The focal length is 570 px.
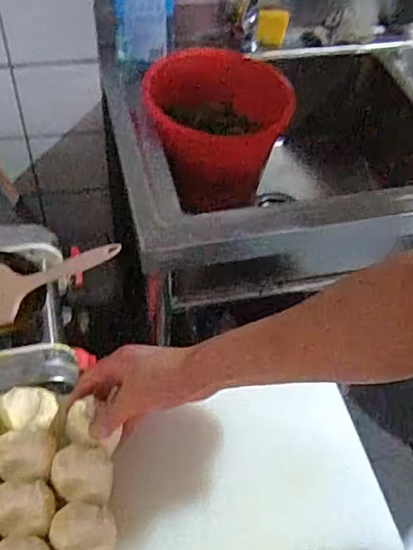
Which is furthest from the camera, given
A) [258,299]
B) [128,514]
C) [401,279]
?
[258,299]

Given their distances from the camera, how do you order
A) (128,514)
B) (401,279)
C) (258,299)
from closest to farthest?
1. (401,279)
2. (128,514)
3. (258,299)

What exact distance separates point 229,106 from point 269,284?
1.183ft

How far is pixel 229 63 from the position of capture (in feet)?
3.592

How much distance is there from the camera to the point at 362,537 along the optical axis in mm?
588

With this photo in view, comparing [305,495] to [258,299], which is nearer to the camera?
[305,495]

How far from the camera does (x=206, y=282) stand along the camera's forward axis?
1.051m

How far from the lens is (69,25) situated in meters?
0.935

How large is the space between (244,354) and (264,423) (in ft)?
0.437

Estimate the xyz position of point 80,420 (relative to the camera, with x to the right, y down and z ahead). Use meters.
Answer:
(-0.126, 0.144, 0.566)

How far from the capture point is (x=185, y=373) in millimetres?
538

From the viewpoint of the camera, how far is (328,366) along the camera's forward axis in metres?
0.499

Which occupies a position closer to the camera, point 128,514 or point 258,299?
point 128,514

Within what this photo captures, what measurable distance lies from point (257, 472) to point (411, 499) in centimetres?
103.0

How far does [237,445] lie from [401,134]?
1011 millimetres

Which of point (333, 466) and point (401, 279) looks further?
point (333, 466)

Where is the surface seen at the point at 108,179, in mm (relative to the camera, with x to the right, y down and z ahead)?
(-205, -201, 1192)

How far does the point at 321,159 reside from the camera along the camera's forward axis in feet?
4.425

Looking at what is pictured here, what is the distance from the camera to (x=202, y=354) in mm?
534

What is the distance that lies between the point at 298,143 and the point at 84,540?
1026 millimetres

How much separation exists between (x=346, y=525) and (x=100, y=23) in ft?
3.012

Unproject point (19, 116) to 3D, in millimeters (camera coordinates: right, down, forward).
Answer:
(-345, -292, 1042)

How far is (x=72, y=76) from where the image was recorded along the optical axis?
1004mm
